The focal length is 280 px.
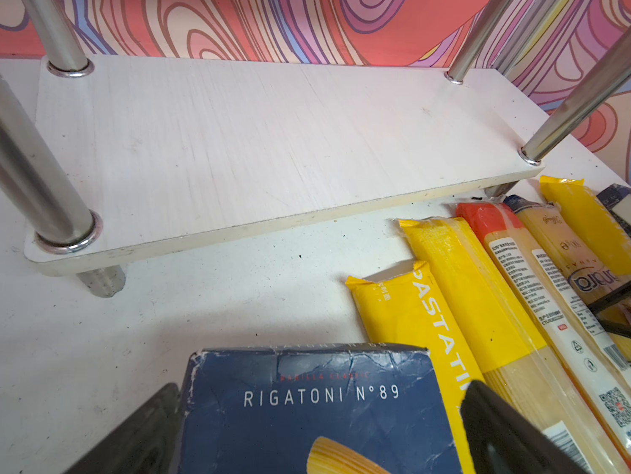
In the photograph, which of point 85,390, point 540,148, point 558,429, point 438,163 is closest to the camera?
point 85,390

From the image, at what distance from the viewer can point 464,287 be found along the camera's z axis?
0.878ft

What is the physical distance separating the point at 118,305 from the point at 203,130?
14.3 cm

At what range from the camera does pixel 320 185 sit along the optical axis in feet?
0.778

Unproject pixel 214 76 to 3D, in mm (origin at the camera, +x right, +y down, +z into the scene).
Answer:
(-99, -147, 282)

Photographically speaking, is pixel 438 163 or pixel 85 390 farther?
pixel 438 163

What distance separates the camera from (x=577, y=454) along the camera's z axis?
205 mm

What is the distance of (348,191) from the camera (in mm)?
241

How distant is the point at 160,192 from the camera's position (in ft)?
0.644

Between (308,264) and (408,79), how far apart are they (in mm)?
287

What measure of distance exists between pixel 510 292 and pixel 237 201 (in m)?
0.274

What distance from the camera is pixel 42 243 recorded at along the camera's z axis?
0.159 metres

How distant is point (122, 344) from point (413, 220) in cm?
28.7

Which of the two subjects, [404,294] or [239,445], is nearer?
[239,445]

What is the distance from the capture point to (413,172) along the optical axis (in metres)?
0.277

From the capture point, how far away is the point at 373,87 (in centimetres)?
34.9

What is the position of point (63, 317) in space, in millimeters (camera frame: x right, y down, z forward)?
(-176, 53, 202)

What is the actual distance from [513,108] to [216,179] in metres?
0.652

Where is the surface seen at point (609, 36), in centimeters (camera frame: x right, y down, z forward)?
(58.8, -37.4, 55.7)

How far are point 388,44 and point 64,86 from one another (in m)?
0.530

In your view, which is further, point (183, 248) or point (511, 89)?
point (511, 89)

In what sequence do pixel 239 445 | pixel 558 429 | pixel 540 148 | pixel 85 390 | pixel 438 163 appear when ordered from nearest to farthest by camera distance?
pixel 239 445 < pixel 85 390 < pixel 558 429 < pixel 438 163 < pixel 540 148

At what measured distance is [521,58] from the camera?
0.698 metres
